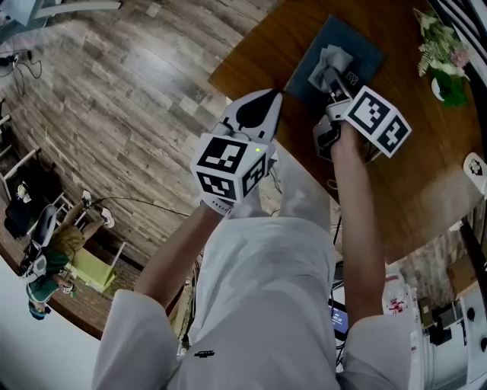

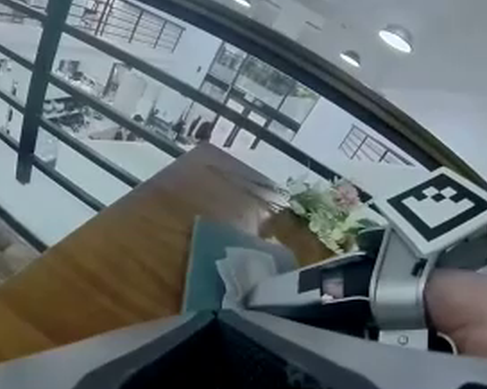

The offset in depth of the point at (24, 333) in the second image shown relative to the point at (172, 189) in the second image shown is -22.7cm.
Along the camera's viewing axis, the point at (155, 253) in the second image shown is 24.8cm out.
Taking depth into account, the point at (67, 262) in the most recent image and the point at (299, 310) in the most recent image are 18.1cm apart.
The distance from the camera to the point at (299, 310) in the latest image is 18.4cm.
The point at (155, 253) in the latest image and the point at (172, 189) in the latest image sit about 12.5cm from each other.
